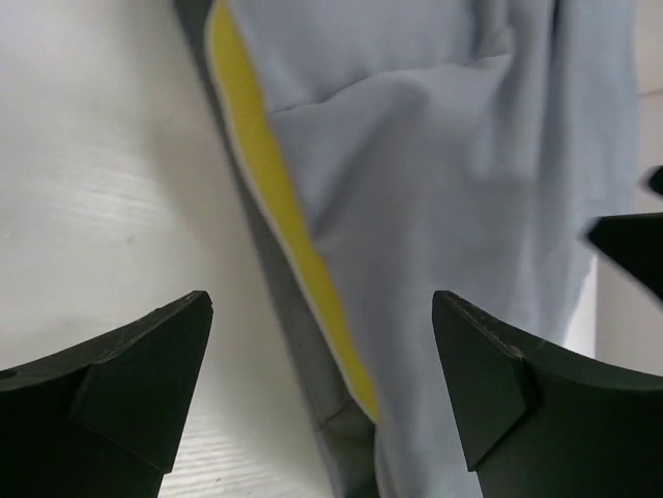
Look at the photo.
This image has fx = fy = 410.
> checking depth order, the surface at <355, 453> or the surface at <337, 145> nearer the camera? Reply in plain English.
The surface at <337, 145>, I think.
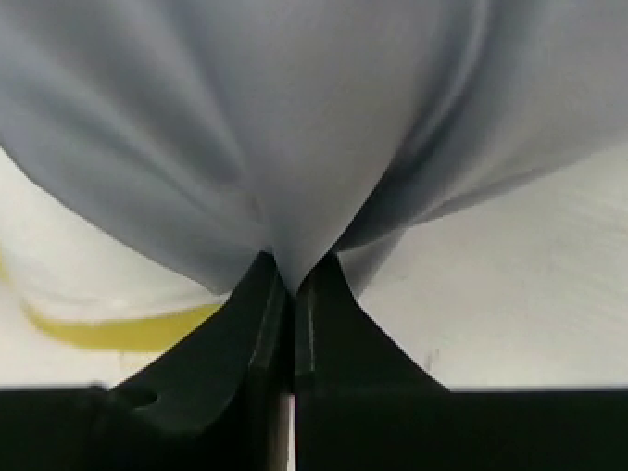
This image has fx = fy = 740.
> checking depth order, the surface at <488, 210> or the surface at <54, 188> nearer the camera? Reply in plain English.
The surface at <54, 188>, I think.
